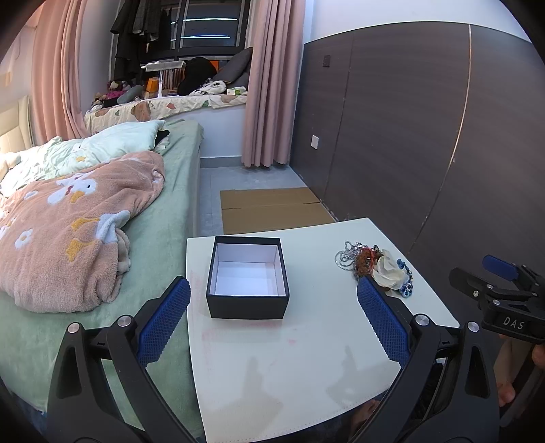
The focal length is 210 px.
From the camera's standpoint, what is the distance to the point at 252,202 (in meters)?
1.398

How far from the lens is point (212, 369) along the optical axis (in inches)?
8.01

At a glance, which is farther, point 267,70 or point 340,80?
point 267,70

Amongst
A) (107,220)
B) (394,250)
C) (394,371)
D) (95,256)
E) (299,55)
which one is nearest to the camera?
(394,371)

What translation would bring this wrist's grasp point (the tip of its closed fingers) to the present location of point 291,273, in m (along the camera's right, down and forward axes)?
(0.034, 0.061, 0.228)

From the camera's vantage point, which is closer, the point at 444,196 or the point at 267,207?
the point at 444,196

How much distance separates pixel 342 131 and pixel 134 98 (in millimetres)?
2091

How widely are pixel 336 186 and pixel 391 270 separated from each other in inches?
39.79

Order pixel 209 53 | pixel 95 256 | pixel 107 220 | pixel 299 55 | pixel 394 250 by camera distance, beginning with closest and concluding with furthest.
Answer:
pixel 95 256 → pixel 107 220 → pixel 394 250 → pixel 299 55 → pixel 209 53

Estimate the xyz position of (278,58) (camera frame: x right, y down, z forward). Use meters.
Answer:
(0.043, -1.230, 1.268)

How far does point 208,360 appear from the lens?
0.701 feet

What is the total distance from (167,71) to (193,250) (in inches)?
96.47

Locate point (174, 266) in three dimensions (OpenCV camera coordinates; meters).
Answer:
(-0.178, 0.086, 0.344)

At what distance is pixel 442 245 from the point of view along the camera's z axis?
57.9cm

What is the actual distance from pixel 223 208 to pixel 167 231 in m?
0.907

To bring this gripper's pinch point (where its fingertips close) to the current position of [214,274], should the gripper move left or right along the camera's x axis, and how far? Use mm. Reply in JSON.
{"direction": "left", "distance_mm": 86}

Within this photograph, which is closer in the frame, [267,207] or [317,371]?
[317,371]

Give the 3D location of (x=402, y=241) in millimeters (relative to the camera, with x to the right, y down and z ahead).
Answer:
(565, 98, 780)

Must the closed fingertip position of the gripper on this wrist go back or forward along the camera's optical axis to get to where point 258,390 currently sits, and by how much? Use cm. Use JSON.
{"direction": "forward", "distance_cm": 5.9}

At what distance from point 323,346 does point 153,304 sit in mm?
253

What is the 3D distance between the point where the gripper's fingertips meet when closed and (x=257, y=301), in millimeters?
136

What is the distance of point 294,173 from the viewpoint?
74.05 inches

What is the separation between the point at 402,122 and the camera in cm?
70.2

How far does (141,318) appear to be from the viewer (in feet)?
0.217

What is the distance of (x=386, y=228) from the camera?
34.46 inches

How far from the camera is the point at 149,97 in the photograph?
1376 mm

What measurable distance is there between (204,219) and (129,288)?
930 mm
